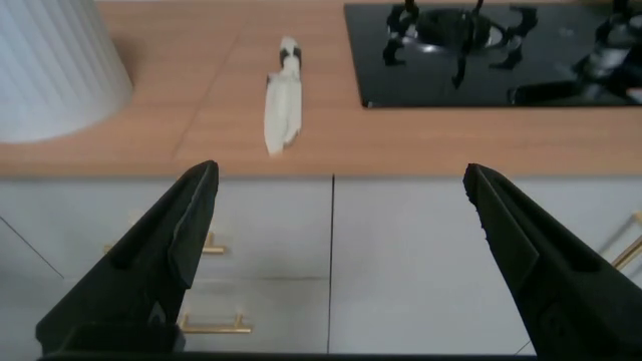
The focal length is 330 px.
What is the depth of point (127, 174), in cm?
31.8
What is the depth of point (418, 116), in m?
0.377
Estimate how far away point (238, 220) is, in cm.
40.2
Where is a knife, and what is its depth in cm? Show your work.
Location: (284, 100)
Opposite edges: (266, 95), (302, 96)
Span in the image = √((302 − 266)² + (96 − 95)²) = 36 px
Real span ≈ 4.4 cm
Distance = focal length × real span / span in the image = 330 × 4.4 / 36 = 40.3 cm
